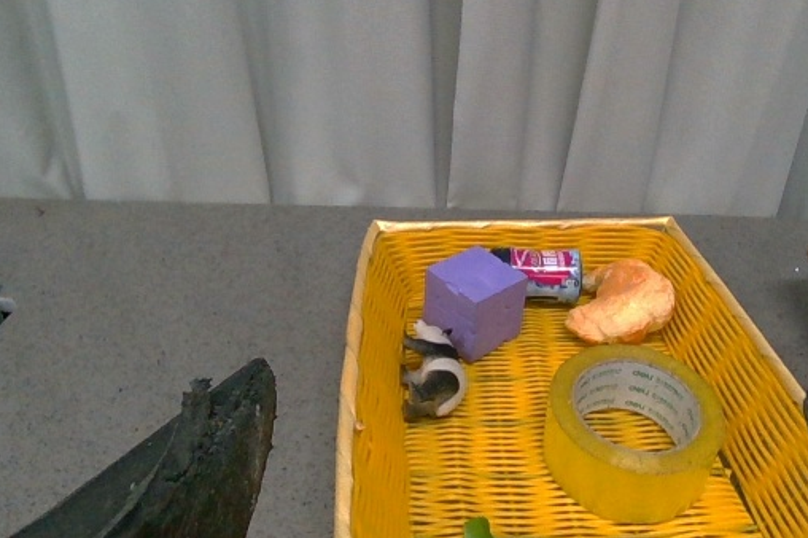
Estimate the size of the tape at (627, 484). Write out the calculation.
Physical size ~ 10.1 cm
Edges: (549, 400), (710, 467)
Size in the image = sqrt((710 - 549)**2 + (467 - 400)**2) = 174 px
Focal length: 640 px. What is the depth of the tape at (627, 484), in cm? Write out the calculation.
Depth = focal length * physical size / size in the image = 640 * 10.1 / 174 = 37.1 cm
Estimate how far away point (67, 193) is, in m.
0.70
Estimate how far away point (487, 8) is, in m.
0.58
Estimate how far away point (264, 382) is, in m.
0.09
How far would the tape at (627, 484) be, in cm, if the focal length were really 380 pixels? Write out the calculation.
Depth = focal length * physical size / size in the image = 380 * 10.1 / 174 = 22.1 cm
